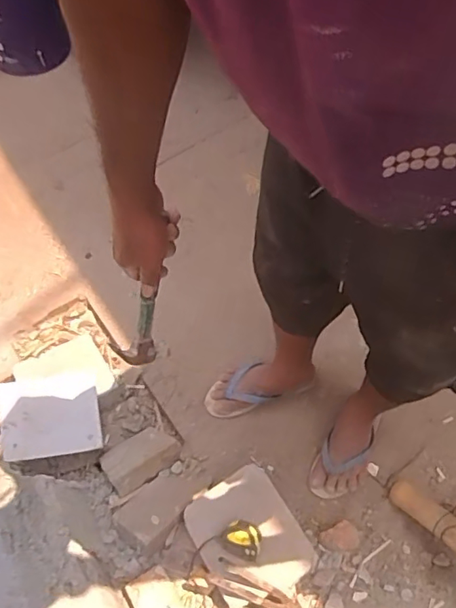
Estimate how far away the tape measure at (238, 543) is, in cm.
102.0
